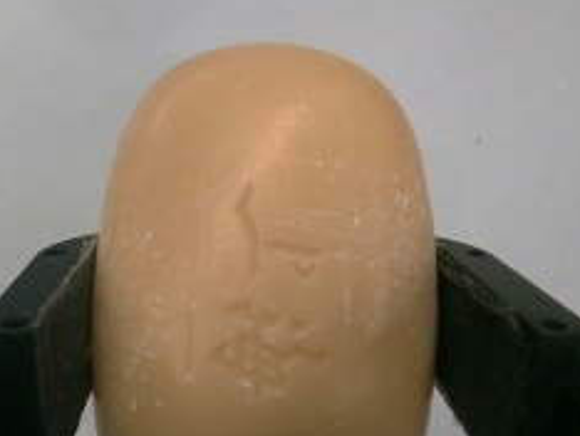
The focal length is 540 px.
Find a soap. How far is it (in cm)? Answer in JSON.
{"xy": [266, 266], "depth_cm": 7.7}
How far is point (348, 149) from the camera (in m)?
0.084
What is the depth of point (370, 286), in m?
0.080
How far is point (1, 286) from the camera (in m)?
0.175
